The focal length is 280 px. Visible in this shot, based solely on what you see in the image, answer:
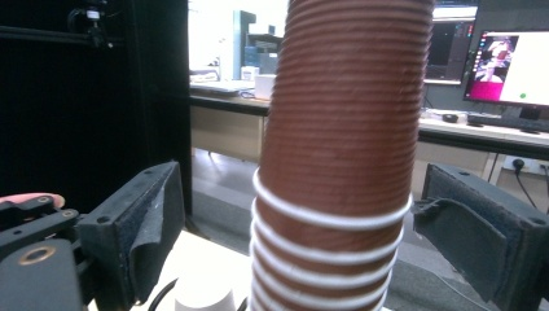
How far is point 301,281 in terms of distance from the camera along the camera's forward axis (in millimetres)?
61

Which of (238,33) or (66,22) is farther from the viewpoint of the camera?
(238,33)

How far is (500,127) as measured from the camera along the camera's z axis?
4.188 ft

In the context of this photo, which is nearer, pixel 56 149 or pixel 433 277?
pixel 56 149

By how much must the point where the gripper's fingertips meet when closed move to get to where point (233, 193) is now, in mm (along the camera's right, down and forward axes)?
(-306, 276, 1972)

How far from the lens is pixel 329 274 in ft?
0.197

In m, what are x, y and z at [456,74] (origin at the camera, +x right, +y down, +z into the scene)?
(0.981, -0.436, 1.501)

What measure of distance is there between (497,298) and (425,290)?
4.983ft

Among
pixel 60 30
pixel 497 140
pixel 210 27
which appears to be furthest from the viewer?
pixel 210 27

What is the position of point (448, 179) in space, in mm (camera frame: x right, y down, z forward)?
(52, 7, 82)

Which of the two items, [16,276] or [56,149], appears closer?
[16,276]

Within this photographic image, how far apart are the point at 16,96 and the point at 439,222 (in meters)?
1.466

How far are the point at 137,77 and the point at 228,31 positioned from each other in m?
1.839

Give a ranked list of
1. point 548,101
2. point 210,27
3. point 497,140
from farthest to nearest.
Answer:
point 210,27 → point 548,101 → point 497,140

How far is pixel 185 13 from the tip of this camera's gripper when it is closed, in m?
1.385

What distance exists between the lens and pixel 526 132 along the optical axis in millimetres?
1199

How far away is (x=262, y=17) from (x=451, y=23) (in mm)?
2102

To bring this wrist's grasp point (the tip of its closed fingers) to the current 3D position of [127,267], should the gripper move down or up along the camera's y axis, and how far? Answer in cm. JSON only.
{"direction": "down", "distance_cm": 1.9}

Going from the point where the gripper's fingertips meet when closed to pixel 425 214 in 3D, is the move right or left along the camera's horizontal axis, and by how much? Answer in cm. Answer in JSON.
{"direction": "right", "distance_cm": 3.8}

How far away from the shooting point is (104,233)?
0.201ft

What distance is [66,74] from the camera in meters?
1.195

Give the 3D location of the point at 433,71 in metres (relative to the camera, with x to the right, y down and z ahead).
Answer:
(0.880, -0.462, 1.547)

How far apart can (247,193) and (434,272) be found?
1.253 meters

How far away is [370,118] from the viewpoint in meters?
0.066

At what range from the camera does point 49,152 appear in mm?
1207

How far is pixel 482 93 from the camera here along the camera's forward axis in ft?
4.718

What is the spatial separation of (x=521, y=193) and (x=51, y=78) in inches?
79.56
